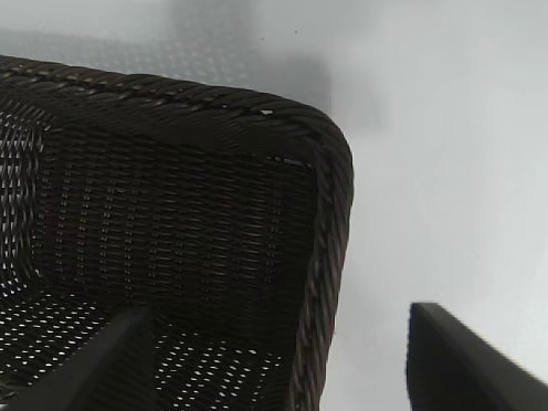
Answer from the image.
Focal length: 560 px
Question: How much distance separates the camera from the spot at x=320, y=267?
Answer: 25.2 centimeters.

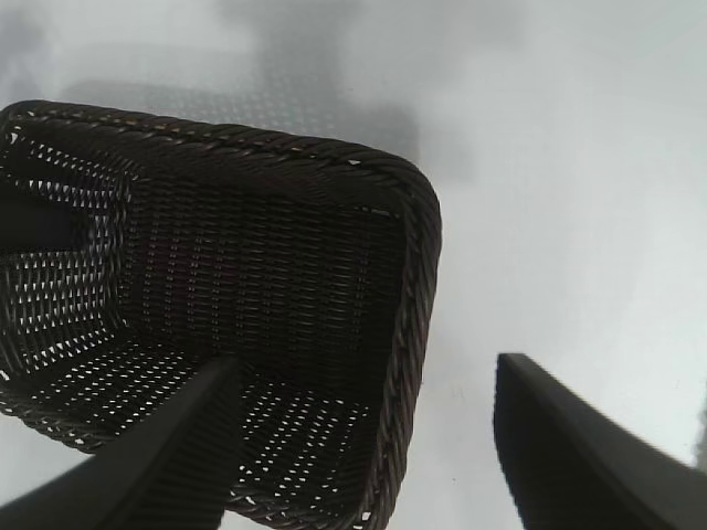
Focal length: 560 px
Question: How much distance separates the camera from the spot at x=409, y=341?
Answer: 25.3 centimeters.

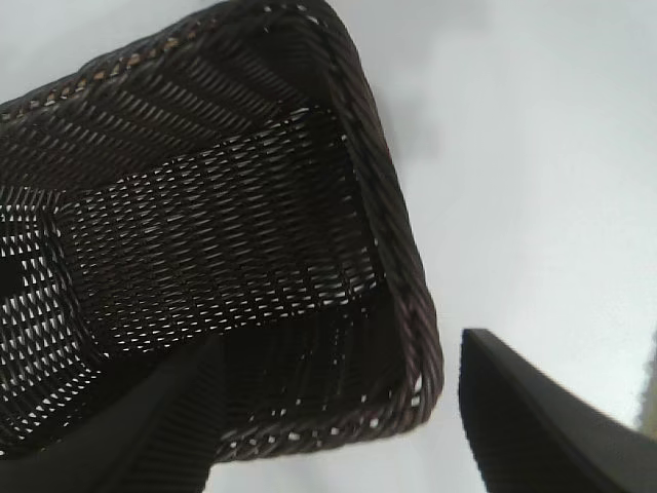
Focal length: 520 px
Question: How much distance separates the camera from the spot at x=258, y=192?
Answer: 37.3 centimeters.

